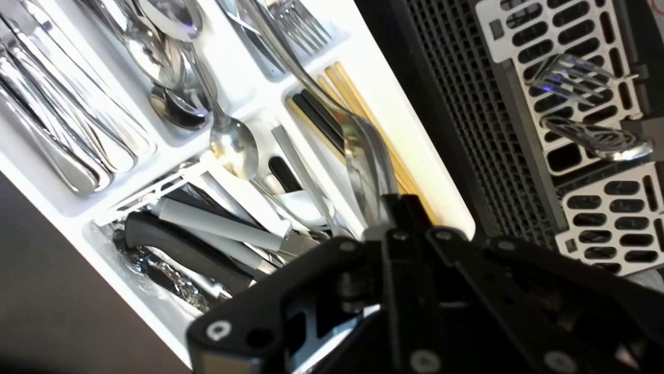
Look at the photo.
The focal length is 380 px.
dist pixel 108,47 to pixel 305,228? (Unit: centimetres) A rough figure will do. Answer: 22 cm
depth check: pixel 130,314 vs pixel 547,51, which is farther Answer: pixel 130,314
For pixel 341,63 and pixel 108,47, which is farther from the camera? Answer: pixel 341,63
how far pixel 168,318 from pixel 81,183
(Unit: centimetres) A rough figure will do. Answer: 13 cm
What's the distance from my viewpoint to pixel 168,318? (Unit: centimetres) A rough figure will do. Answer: 32 cm
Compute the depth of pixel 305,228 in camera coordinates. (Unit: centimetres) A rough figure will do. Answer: 36 cm
